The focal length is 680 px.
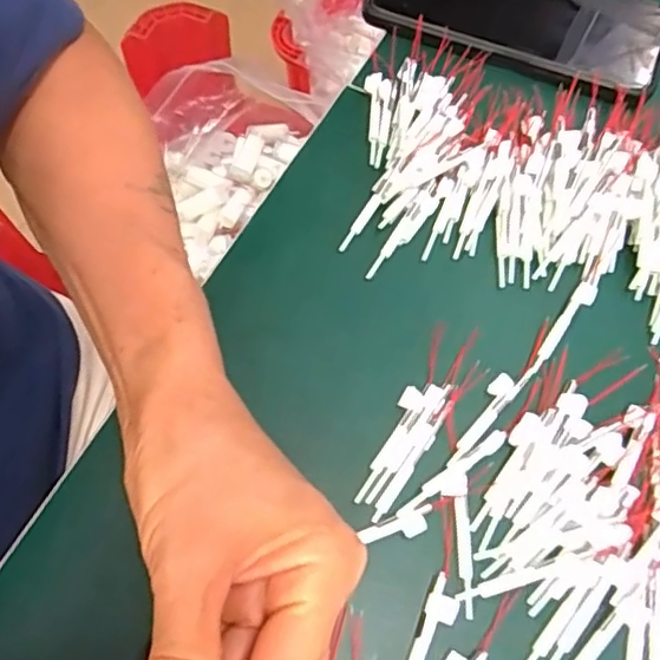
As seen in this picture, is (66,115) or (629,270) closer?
(66,115)

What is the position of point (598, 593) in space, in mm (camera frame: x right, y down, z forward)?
(99, 97, 269)

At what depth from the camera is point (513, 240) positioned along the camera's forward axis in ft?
1.076

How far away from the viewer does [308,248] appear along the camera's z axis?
0.326 meters

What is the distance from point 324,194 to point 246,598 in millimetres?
190

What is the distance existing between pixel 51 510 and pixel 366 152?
22.4cm

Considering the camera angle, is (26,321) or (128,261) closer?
(128,261)

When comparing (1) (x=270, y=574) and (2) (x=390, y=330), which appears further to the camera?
(2) (x=390, y=330)

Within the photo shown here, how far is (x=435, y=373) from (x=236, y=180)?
0.460 m

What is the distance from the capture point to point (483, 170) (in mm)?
337

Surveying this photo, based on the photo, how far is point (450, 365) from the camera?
0.983 ft

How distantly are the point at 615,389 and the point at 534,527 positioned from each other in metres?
0.071

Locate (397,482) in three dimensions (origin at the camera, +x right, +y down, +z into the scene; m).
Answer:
(0.027, 0.061, 0.283)

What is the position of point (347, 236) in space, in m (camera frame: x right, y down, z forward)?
(0.008, -0.045, 0.329)

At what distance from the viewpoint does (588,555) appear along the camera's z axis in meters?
0.270

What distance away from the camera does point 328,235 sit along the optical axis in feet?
1.077

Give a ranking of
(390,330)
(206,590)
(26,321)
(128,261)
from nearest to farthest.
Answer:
(206,590), (128,261), (390,330), (26,321)

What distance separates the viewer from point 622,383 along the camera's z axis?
0.303 m

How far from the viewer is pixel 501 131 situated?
0.346 metres

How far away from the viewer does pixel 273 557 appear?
0.214 meters

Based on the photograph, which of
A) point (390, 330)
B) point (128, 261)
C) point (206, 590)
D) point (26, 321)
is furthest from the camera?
point (26, 321)

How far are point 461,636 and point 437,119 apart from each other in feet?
0.769

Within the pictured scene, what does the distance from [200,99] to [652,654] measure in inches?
22.52
